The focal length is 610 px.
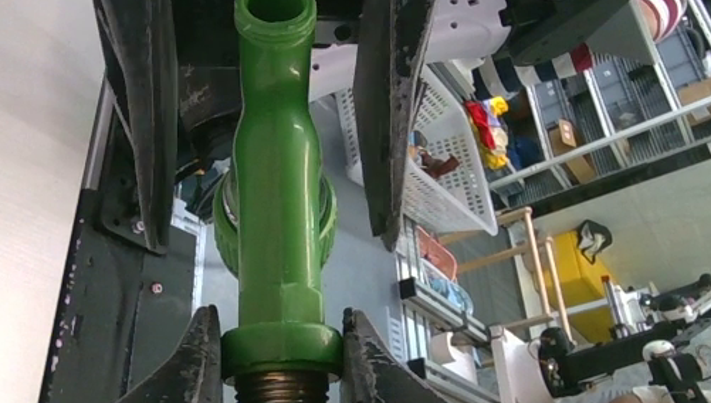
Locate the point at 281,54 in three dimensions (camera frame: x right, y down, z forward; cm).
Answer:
(-1.8, -3.5, 14.6)

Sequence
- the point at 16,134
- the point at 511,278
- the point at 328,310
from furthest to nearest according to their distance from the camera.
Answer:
1. the point at 511,278
2. the point at 328,310
3. the point at 16,134

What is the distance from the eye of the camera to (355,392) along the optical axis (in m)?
0.093

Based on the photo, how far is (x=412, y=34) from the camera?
0.505 ft

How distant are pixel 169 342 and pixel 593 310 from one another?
12.538 ft

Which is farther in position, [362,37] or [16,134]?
[16,134]

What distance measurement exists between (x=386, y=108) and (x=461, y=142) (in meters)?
0.986

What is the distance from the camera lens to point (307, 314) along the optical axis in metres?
0.125

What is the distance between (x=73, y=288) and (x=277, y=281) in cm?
36.3

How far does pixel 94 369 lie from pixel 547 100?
4458 mm

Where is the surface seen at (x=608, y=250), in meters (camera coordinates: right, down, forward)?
(1.804, 0.361, 4.560)

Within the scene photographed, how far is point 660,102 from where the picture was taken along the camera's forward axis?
4.240m

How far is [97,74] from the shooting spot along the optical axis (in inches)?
21.05

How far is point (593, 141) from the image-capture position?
4.343 meters

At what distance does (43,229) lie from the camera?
1.406ft

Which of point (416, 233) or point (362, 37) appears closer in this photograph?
point (362, 37)

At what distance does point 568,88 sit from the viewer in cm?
452.1

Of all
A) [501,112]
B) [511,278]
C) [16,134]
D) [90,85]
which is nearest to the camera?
[16,134]

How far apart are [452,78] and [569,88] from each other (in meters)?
3.346

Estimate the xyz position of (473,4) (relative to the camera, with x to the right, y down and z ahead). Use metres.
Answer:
(0.085, -0.144, 0.469)

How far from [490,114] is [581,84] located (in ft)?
2.729

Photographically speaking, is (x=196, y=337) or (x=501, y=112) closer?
(x=196, y=337)

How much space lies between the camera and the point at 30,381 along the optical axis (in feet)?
1.238
